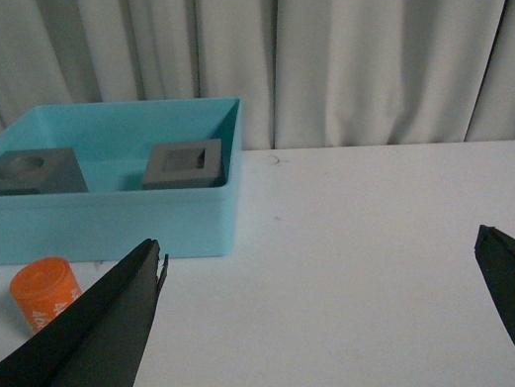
required vertical fingertip shift to the smooth orange plastic cylinder, wrist frame: down 18.4 cm
Euclidean distance to the square-recess cube at (189, 163) from fingertips: 39.8 cm
the smooth orange plastic cylinder horizontal offset from tool tip: left 19.2 cm
the blue box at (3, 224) axial distance ahead of gripper: 24.5 cm
TCP lateral offset to the blue box: left 29.3 cm
the smooth orange plastic cylinder along-axis offset from the gripper tips: 14.5 cm
